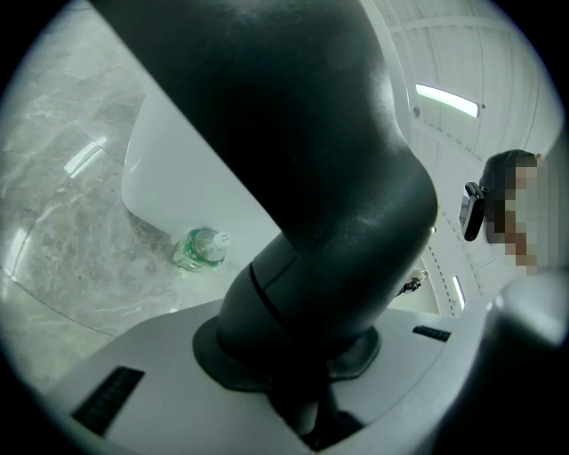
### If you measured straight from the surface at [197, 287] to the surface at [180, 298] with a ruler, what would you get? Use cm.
Going straight from the surface at [197, 287] to the surface at [180, 298] covers 6.1 centimetres.

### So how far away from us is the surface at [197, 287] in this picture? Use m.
The surface at [197, 287] sits 0.337 metres from the camera.

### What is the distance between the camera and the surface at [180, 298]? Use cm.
From where the picture was taken, the surface at [180, 298] is about 28.3 centimetres away.

